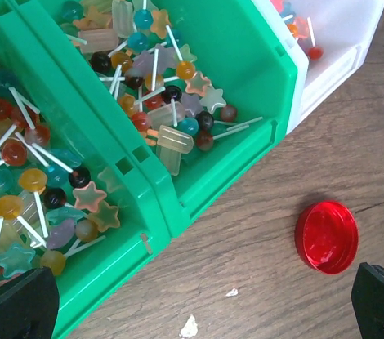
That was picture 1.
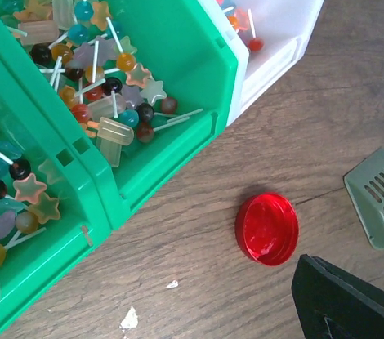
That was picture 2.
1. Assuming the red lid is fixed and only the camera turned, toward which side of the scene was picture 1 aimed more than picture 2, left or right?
left
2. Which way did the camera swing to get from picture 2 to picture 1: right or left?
left
